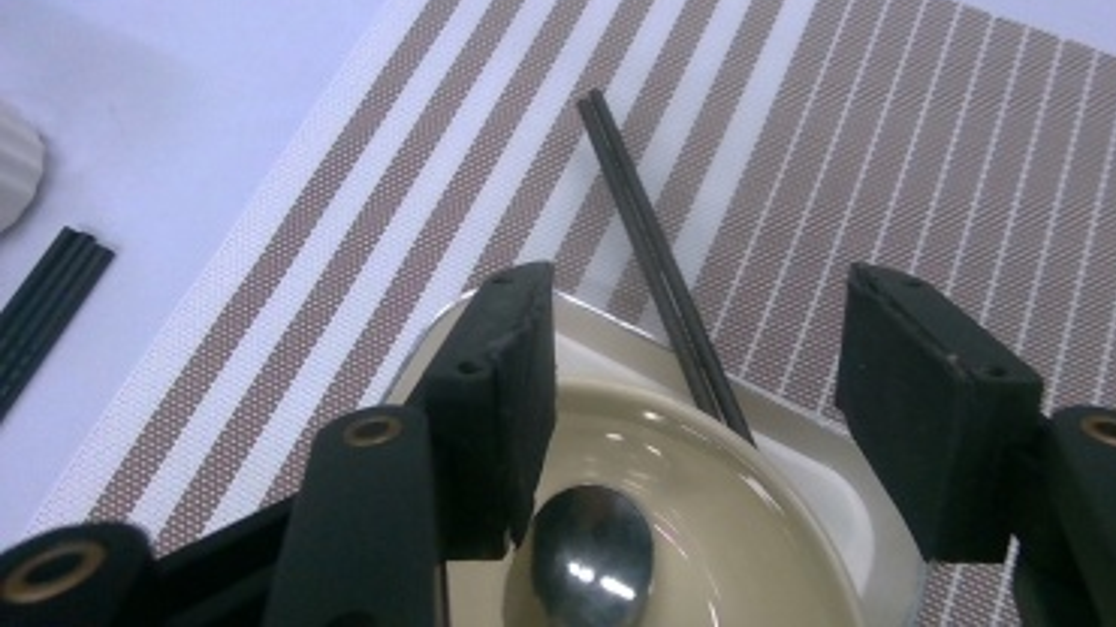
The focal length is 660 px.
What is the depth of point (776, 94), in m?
0.234
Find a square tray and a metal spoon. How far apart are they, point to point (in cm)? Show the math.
Square tray: at (867, 538), depth ≈ 18.6 cm
Metal spoon: at (592, 559), depth ≈ 15.7 cm
Gap in the image plane ≈ 7.7 cm
Depth gap = 18.6 − 15.7 = 2.9 cm
Distance = √(gap in the image plane² + depth gap²) = √(7.7² + 2.9²) = 8.2 cm
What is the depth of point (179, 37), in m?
0.246
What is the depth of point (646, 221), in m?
0.205
